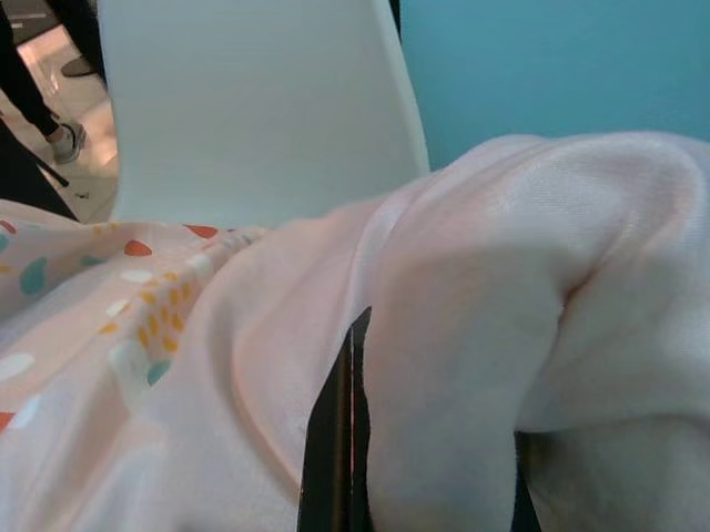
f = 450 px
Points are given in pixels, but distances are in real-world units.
Between the point at (393,303) and the point at (78,403), the distance is 10.3 centimetres.
The depth of the point at (78,403) is 12.2 centimetres.
From where the picture was taken, the point at (671,279) is about 6.2 centimetres away.
The point at (671,279) lies at a distance from the point at (551,389) of about 2.3 centimetres.
In the real scene, the point at (538,170) and the point at (273,300) are separated by 9.4 centimetres, point to point.
The estimated depth of the point at (538,170) from the camera is 6.4 centimetres.
Between the point at (273,300) and the point at (551,389), the object deeper in the scene is the point at (273,300).
Looking through the camera, the point at (185,344) is about 12.9 centimetres away.
